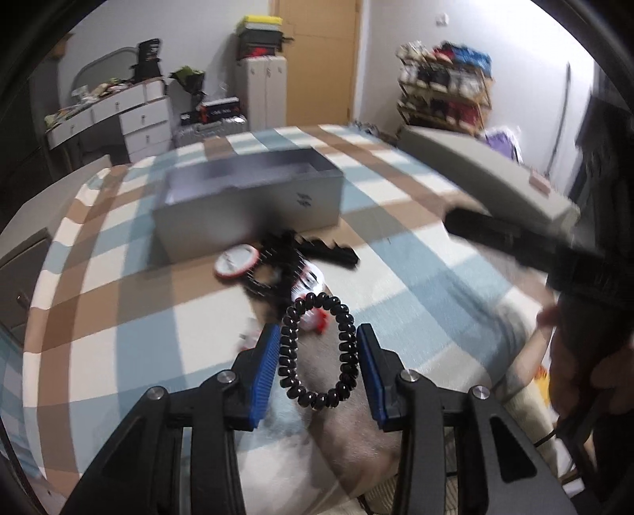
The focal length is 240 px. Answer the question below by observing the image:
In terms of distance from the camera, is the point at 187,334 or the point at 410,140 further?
the point at 410,140

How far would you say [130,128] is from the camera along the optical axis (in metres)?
1.020

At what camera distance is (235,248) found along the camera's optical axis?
22.1 cm

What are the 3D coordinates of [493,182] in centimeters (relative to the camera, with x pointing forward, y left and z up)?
(35.0, -33.0, 16.7)

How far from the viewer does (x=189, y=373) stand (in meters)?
0.140

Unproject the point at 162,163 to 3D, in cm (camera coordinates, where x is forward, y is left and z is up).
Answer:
(41.5, 33.7, 23.3)

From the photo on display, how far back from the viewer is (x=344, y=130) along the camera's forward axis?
1.947ft

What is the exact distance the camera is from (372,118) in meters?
2.054

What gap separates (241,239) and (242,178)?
9.7cm

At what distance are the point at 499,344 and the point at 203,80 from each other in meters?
2.084

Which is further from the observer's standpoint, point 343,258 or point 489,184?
point 489,184

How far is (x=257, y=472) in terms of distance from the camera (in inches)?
3.93

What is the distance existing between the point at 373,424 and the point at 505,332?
5.94 inches

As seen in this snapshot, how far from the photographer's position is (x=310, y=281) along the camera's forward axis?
0.645ft

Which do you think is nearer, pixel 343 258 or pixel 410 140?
pixel 343 258

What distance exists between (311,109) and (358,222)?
2298 mm

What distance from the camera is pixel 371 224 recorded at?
0.886 ft

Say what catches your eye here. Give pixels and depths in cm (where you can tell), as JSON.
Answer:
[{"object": "red-rimmed round badge", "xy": [236, 262], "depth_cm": 20.5}, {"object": "open grey box", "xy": [246, 206], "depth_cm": 20.2}, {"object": "checked bedspread", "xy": [396, 222], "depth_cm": 27.7}, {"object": "black handle", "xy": [594, 323]}, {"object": "black spiral-coil bracelet", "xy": [315, 349]}]
